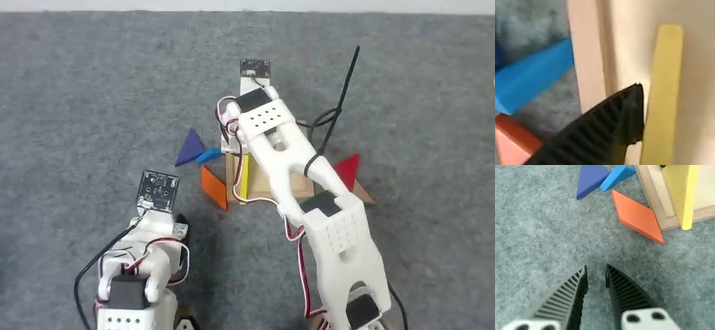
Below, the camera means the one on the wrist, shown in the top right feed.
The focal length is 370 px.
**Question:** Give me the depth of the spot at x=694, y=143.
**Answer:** Estimated at 13.9 cm.

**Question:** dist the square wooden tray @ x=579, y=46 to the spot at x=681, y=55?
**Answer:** About 3.5 cm apart.

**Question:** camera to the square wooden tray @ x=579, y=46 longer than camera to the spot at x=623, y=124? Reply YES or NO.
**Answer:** YES

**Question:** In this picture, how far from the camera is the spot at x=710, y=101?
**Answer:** Close to 13.0 cm.

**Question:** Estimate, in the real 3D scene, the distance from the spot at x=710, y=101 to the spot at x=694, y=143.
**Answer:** Estimated: 1.9 cm.

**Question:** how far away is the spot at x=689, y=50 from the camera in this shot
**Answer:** The spot at x=689, y=50 sits about 12.5 cm away.

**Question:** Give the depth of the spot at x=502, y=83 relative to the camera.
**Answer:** Looks like 13.0 cm.

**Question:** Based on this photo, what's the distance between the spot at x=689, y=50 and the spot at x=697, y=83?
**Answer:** Somewhere around 1.3 cm.

